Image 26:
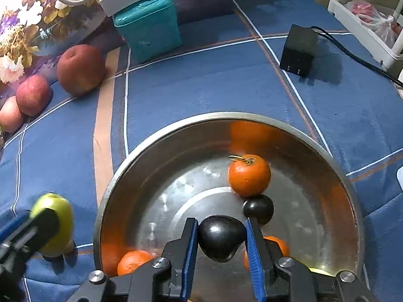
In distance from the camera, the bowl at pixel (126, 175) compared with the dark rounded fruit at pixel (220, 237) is farther.
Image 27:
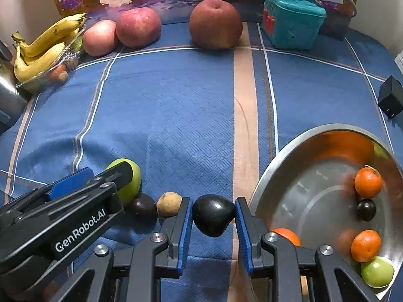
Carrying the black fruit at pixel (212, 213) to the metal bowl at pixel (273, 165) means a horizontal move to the right in the frame.
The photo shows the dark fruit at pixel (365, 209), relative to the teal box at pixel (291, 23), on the right.
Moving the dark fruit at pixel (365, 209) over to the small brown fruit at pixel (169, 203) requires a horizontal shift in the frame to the left.
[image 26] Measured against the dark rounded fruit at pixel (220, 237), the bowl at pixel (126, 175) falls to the left in the image.
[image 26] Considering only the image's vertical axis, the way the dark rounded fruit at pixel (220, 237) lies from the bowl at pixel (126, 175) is down.
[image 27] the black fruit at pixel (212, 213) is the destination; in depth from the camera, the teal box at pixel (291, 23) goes closer
